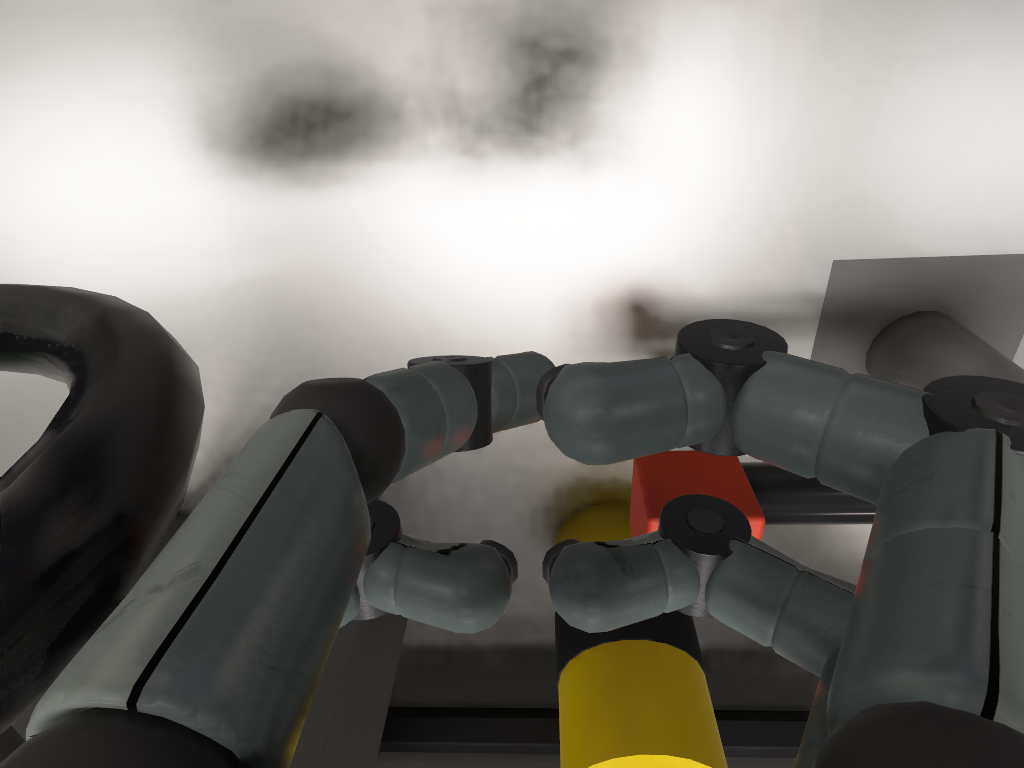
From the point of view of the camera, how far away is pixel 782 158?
25.0 centimetres

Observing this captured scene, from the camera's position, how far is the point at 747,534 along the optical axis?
0.107 metres

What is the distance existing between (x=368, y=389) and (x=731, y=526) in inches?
2.72

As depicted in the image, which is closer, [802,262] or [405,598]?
[405,598]

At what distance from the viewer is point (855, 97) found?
0.238 meters

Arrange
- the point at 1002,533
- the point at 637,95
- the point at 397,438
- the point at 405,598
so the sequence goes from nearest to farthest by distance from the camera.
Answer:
the point at 1002,533
the point at 397,438
the point at 405,598
the point at 637,95

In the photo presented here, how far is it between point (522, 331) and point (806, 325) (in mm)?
135

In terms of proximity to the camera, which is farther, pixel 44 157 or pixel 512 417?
pixel 44 157

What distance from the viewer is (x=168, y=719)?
1.77 inches

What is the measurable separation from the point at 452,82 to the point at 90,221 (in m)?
0.178

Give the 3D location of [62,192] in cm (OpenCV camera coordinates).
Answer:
(-20.0, -8.5, 27.0)

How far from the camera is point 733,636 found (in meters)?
0.408

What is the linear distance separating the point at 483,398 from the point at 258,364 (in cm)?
23.6

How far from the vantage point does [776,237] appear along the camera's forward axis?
0.267 metres

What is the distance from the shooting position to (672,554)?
10.6cm

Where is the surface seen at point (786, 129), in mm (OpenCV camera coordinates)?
(111, -103, 245)

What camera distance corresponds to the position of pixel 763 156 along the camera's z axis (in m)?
0.250

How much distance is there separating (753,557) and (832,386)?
0.037m

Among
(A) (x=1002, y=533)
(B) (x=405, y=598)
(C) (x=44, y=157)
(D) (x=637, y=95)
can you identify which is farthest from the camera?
(C) (x=44, y=157)

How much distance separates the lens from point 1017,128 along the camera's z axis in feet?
0.791

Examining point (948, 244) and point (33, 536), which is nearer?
point (33, 536)

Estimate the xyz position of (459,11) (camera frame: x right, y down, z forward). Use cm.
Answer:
(-2.0, -14.0, 22.8)

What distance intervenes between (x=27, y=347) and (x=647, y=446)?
0.524 feet
